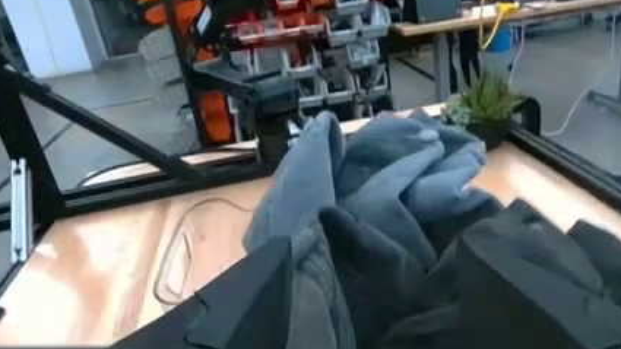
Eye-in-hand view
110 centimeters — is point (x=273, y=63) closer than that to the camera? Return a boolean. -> false
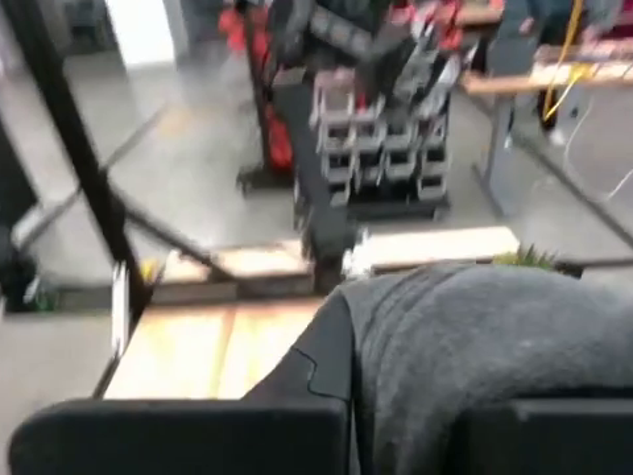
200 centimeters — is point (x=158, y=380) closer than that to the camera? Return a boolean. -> true
